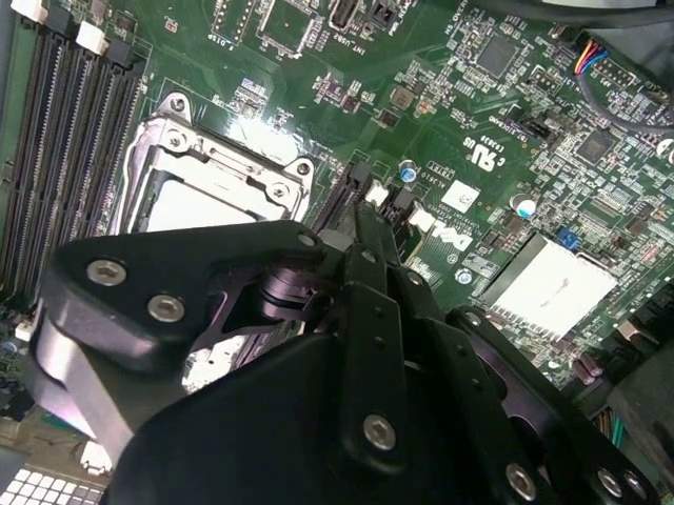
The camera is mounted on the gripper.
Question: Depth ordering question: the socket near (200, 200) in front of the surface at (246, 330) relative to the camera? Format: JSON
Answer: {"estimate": false}

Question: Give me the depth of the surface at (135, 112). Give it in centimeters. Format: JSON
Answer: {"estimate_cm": 16.6}

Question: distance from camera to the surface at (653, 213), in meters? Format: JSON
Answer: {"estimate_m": 0.187}

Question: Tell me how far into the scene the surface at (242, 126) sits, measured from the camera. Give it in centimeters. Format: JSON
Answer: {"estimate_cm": 17.0}

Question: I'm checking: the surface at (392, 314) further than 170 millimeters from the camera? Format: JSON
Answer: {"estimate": false}

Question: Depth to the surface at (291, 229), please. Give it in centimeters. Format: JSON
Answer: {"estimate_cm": 11.7}

